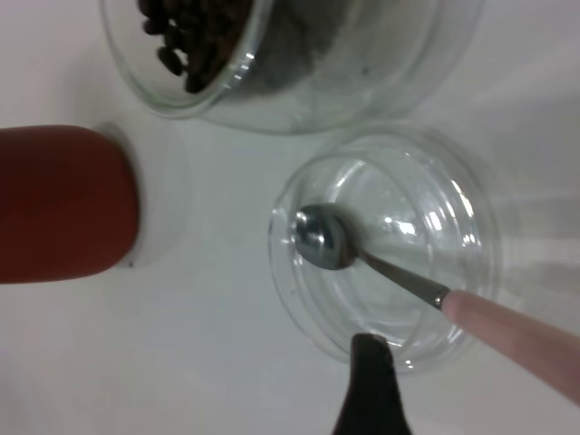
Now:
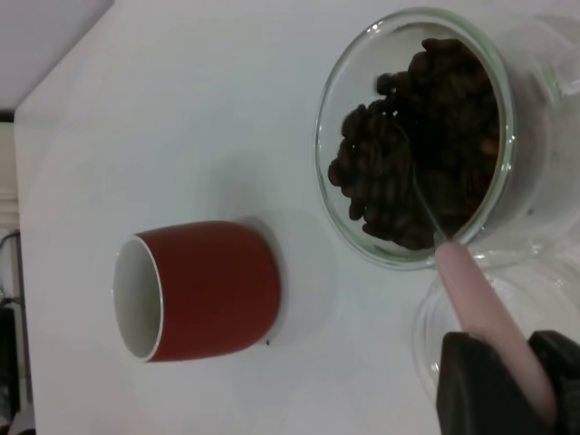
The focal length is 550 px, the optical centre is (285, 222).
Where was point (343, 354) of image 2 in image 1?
[200, 268]
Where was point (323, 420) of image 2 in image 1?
[185, 343]
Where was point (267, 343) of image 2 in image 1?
[130, 266]
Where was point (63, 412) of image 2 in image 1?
out of view
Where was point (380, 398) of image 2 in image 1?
[236, 311]
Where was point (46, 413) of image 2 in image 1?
out of view
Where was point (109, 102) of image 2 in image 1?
out of view
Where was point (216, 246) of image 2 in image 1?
[53, 151]
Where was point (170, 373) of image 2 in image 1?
[46, 310]
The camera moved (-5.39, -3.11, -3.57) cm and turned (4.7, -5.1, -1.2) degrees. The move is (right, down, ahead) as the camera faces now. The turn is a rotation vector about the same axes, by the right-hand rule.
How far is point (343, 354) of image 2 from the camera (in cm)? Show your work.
Same point in image 1: (200, 268)
Lens distortion: small
Corrected for the turn = (200, 268) rotated by (-4.7, 5.1, 1.2) degrees = (248, 312)
Shift in x = 248 - 343 = -95 px
Pixels from centre = 248 - 285 = -37 px
Depth = (focal length × move right - pixels from centre × move ahead) / shift = (550 × (-5.39) - (-37) × (-3.57)) / (-95) = (-2964.5 - 132.09) / (-95) = -3096.59 / (-95) = 32.6 cm
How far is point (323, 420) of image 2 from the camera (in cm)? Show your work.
Same point in image 1: (185, 343)
Lens distortion: small
Corrected for the turn = (185, 343) rotated by (-4.7, 5.1, 1.2) degrees = (230, 388)
Shift in x = 230 - 323 = -93 px
Pixels from centre = 230 - 285 = -55 px
Depth = (focal length × move right - pixels from centre × move ahead) / shift = (550 × (-5.39) - (-55) × (-3.57)) / (-93) = (-2964.5 - 196.35) / (-93) = -3160.85 / (-93) = 34.0 cm
